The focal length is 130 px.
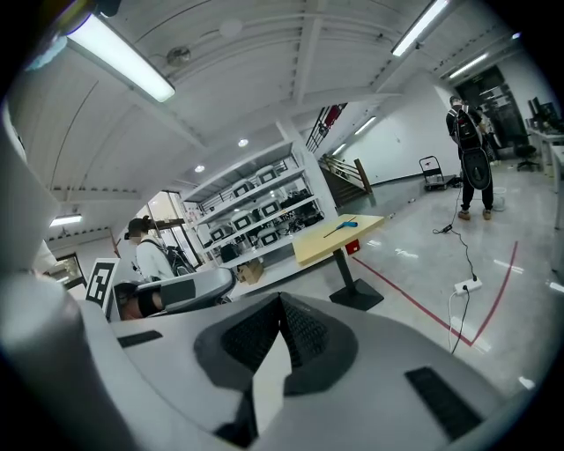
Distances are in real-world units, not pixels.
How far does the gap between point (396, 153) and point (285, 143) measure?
425.2 centimetres

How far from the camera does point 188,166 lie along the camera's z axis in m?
2.166

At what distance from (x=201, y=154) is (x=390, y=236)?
357.5 cm

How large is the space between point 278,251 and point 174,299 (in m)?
2.884

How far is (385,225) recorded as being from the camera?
6.994 ft

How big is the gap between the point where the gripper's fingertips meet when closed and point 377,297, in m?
1.303

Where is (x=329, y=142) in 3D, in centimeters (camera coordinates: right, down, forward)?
(201.9, -371.2, 493.7)

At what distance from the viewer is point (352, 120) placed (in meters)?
3.253

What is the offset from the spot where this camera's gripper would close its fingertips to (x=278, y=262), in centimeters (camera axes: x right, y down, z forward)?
(-6.5, 57.3, 229.0)

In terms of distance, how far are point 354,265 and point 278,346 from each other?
1.301 metres

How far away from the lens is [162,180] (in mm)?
2133

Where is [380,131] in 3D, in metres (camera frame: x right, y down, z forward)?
(3.375, -3.344, 3.346)

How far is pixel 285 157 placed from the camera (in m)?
2.226

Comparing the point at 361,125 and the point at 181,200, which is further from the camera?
the point at 361,125

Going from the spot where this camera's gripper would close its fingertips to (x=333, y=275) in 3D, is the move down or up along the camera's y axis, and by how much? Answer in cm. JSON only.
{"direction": "down", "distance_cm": 54.9}

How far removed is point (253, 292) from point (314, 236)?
5.110ft

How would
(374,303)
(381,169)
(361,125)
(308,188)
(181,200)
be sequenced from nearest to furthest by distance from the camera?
(374,303) < (181,200) < (308,188) < (361,125) < (381,169)

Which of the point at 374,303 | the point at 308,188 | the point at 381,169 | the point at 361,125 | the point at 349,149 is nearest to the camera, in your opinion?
the point at 374,303

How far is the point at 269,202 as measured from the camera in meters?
1.923

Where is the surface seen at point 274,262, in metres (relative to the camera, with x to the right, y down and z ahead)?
(-0.143, 0.639, 2.511)

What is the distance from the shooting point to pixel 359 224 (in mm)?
838

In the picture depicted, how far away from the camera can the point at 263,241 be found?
2.000m

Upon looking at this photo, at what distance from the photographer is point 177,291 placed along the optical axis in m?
0.107

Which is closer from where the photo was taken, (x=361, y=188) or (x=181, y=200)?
(x=181, y=200)

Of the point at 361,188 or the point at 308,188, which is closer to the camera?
the point at 308,188

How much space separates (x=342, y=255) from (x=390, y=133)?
490.2cm

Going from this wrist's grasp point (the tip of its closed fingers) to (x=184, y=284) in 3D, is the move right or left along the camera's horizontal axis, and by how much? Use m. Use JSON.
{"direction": "left", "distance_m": 0.092}
